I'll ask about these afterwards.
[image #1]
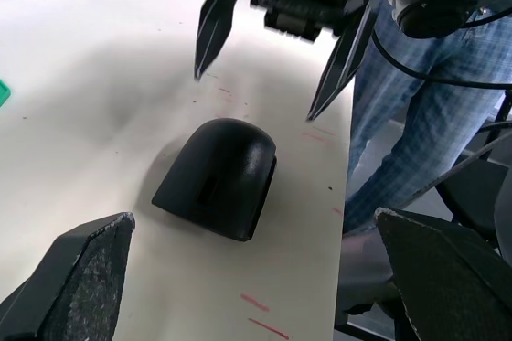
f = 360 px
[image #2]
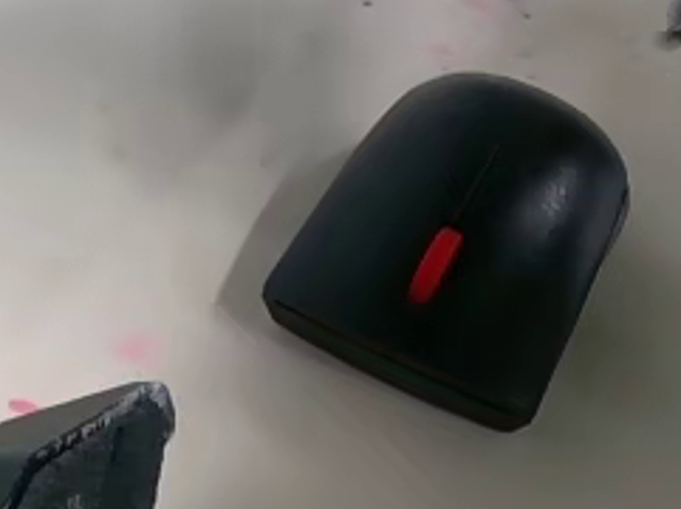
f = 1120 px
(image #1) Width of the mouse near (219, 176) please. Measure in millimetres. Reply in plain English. Somewhere near 62 mm.
